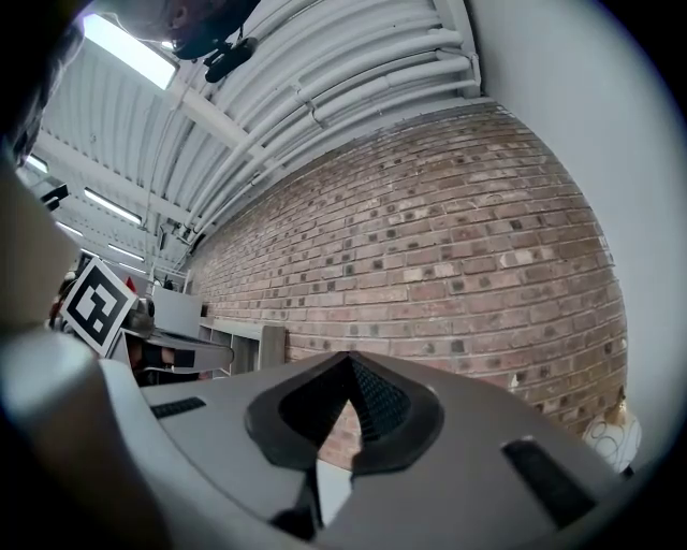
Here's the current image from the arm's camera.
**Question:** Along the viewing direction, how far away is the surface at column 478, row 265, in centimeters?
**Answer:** 42.4

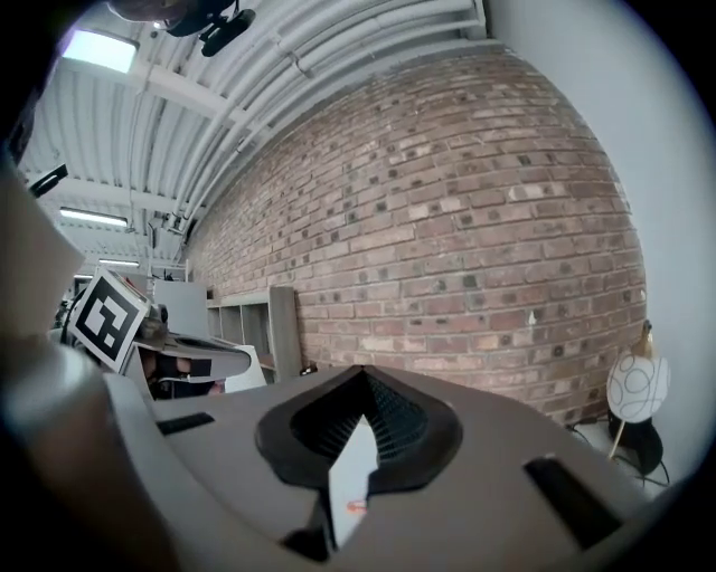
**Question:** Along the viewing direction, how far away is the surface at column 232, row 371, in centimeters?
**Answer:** 15.1

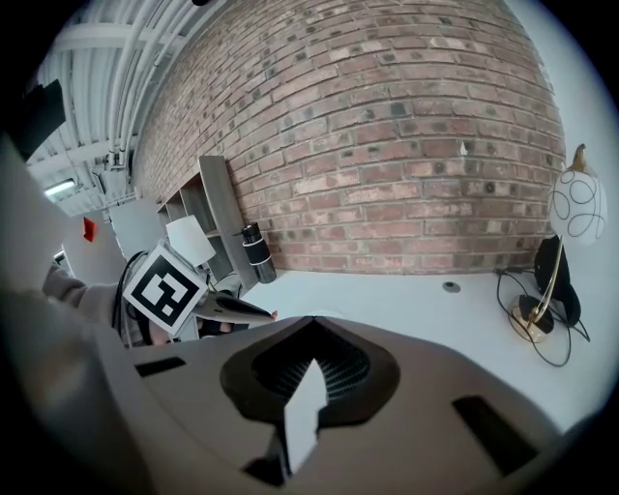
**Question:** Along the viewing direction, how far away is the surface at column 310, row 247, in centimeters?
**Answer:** 56.9

